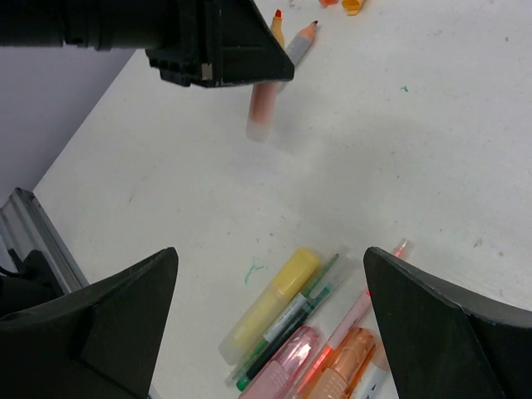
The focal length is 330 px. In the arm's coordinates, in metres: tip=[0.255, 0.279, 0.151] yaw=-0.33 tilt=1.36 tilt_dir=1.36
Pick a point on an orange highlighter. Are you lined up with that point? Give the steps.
Orange highlighter: pixel (264, 91)
Going straight down, the gripper lands at: (352, 295)
Error right in the picture ≈ -0.032 m
Error up in the picture ≈ 0.152 m
Picture right, in the arm's axes = (cos(yaw), sin(yaw)) = (cos(-0.33), sin(-0.33)) = (0.946, -0.324)
Picture up, in the arm's axes = (-sin(yaw), cos(yaw)) = (0.324, 0.946)
Move = error right * picture right + error up * picture up = -0.032 * (0.946, -0.324) + 0.152 * (0.324, 0.946) = (0.019, 0.154) m
Goal = tip + move = (0.255, 0.279) + (0.019, 0.154) = (0.274, 0.433) m
Distance to move = sqrt(0.019^2 + 0.154^2) = 0.155 m
Lined up (within 0.02 m)? 0.155 >= 0.02, so no
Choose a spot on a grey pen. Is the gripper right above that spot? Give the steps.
Grey pen: pixel (300, 45)
Going straight down, the gripper lands at: (352, 295)
Error right in the picture ≈ -0.026 m
Error up in the picture ≈ 0.287 m
Picture right, in the arm's axes = (cos(yaw), sin(yaw)) = (cos(-0.33), sin(-0.33)) = (0.946, -0.324)
Picture up, in the arm's axes = (-sin(yaw), cos(yaw)) = (0.324, 0.946)
Move = error right * picture right + error up * picture up = -0.026 * (0.946, -0.324) + 0.287 * (0.324, 0.946) = (0.068, 0.280) m
Goal = tip + move = (0.255, 0.279) + (0.068, 0.280) = (0.323, 0.559) m
Distance to move = sqrt(0.068^2 + 0.280^2) = 0.288 m
Lined up (within 0.02 m)? 0.288 >= 0.02, so no
